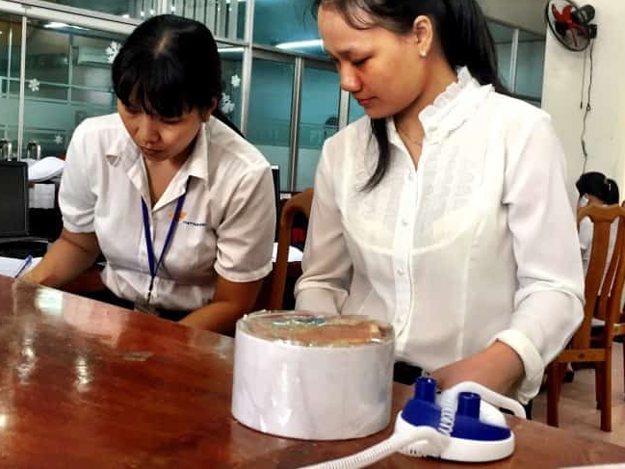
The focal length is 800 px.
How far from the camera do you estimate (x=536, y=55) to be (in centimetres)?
786

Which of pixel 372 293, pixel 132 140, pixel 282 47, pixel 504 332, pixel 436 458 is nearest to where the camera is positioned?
pixel 436 458

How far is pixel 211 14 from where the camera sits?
5.66 meters

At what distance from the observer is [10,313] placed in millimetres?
1034

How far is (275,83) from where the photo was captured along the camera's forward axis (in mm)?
6151

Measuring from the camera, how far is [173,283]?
1654 mm

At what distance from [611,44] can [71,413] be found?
198 inches

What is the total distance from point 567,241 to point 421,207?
0.22 metres

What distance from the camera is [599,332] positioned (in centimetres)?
316

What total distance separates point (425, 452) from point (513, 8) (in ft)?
24.2

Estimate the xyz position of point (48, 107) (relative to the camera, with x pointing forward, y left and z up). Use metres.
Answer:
(4.93, 1.64, 0.79)

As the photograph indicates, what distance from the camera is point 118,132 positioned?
163cm

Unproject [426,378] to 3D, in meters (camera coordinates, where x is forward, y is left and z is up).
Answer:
(0.63, -0.09, -0.11)

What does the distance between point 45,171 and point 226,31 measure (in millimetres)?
3052

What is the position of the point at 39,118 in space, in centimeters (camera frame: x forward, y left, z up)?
(489, 169, 71)

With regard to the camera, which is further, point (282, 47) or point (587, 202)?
point (282, 47)

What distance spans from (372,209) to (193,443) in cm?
72

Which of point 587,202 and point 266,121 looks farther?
point 266,121

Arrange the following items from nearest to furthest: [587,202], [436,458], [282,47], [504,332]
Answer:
[436,458], [504,332], [587,202], [282,47]

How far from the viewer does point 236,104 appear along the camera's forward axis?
5893 millimetres

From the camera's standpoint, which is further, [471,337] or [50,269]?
[50,269]

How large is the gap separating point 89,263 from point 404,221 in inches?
34.4

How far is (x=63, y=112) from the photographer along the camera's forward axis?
5.02 metres
